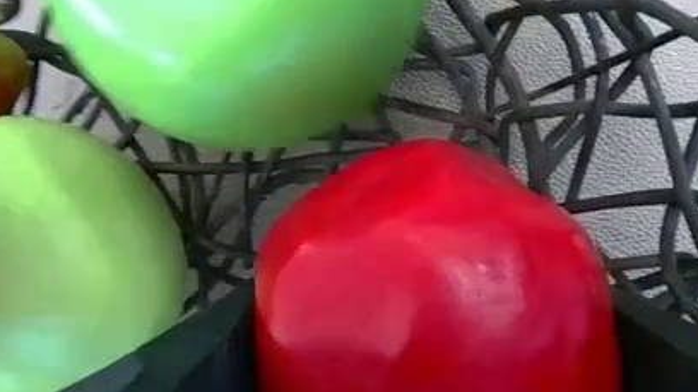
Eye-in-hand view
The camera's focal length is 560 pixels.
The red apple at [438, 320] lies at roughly 7.4 cm from the camera.
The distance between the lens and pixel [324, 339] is 7.8 cm.
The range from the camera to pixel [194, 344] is 7.5 cm.
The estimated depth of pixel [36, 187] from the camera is 11.6 cm.
